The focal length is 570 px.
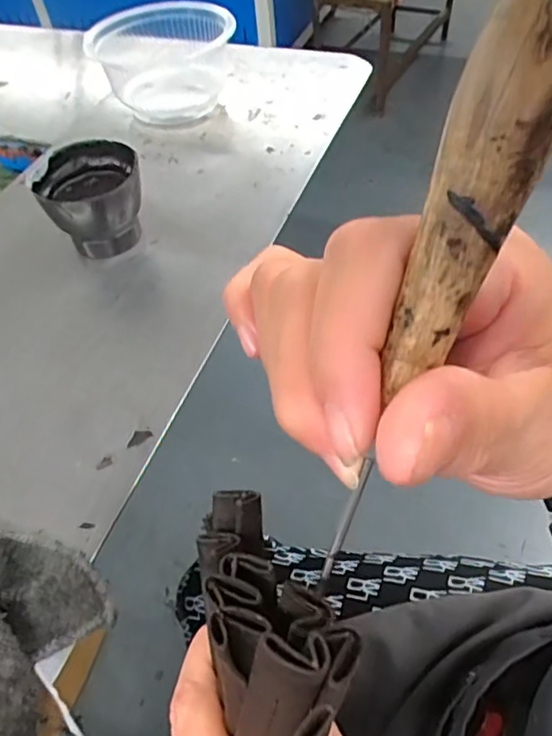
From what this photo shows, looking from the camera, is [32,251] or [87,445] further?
[32,251]

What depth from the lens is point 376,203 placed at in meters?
1.989

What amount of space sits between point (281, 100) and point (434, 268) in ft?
1.399

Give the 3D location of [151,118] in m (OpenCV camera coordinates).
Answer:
(-0.100, -0.201, 0.463)

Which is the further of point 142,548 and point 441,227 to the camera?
point 142,548

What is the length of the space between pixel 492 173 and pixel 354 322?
36mm

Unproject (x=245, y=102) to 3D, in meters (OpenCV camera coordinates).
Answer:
(-0.025, -0.219, 0.470)

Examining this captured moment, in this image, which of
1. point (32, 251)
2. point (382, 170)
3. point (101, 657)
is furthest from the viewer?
point (382, 170)

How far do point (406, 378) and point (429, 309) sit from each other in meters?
0.015

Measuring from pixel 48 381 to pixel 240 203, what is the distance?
0.177 meters

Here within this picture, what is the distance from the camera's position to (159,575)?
1152mm

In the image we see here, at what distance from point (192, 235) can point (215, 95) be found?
0.178 m

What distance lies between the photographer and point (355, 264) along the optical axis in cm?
11.3

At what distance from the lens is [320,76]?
1.615 feet

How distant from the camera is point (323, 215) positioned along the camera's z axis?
1.743 metres

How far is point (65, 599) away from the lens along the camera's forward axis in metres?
0.228

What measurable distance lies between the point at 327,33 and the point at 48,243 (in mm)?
1869

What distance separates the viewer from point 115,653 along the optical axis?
1.059 metres

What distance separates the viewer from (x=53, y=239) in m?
0.374

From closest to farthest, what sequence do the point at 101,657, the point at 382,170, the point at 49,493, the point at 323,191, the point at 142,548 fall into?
the point at 49,493, the point at 101,657, the point at 142,548, the point at 323,191, the point at 382,170

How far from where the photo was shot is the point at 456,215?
0.099 metres

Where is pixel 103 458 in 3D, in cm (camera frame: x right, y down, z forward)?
(-8.0, 4.2, 27.1)

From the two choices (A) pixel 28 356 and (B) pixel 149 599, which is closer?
(A) pixel 28 356
